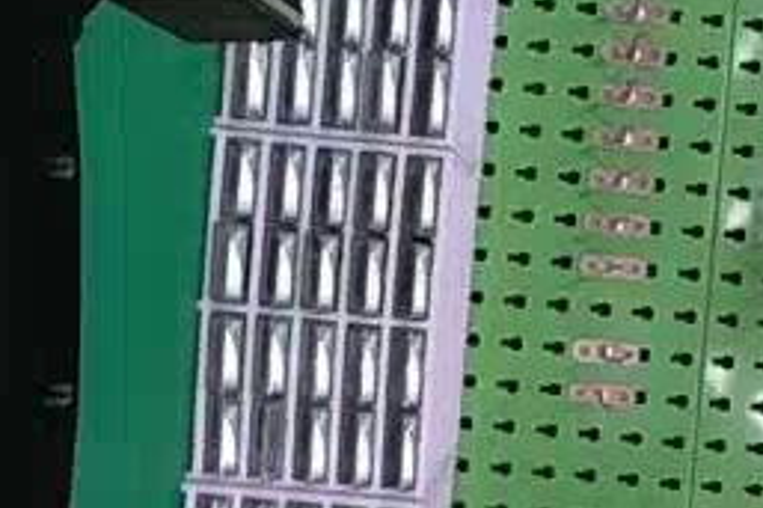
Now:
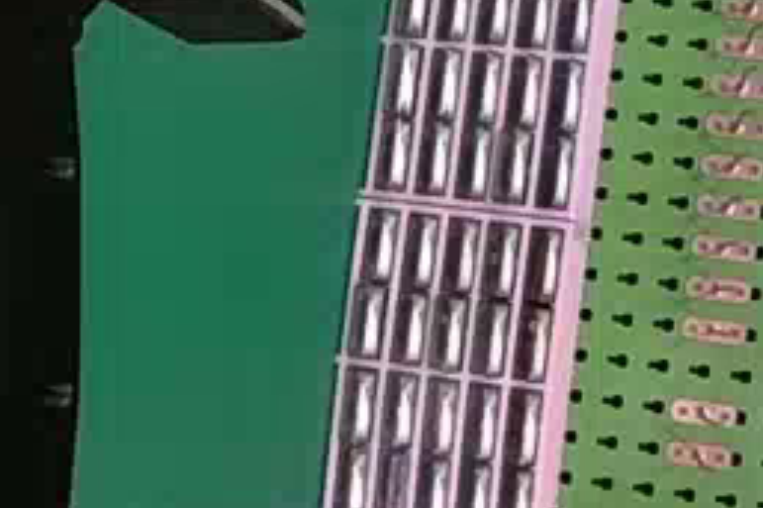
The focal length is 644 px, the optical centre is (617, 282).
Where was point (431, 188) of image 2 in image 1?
[295, 117]
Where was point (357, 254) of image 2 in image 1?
[215, 188]
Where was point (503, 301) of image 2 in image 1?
[378, 236]
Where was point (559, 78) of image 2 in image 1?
out of view
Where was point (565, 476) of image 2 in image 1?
[465, 422]
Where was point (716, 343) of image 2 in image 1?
[617, 279]
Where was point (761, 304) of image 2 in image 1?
[661, 238]
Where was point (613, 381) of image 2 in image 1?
[511, 323]
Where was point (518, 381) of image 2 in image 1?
[398, 320]
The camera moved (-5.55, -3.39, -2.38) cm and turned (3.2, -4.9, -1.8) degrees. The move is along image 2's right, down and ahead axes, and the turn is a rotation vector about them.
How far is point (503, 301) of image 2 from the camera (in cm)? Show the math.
In image 1: (378, 236)
Lens distortion: small
Without the rotation = (378, 236) rotated by (-3.2, 4.9, 1.8) degrees = (440, 266)
Parallax in x = 440 - 503 = -63 px
Pixels from centre = 440 - 617 = -177 px
Depth = (focal length * move right - pixels from centre * move ahead) / parallax = (644 * (-5.55) - (-177) * (-2.38)) / (-63) = (-3574.2 - 421.26) / (-63) = -3995.46 / (-63) = 63.4 cm
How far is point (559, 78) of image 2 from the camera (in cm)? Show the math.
In image 1: out of view, so can't triangulate
Estimated depth ~ 64.8 cm
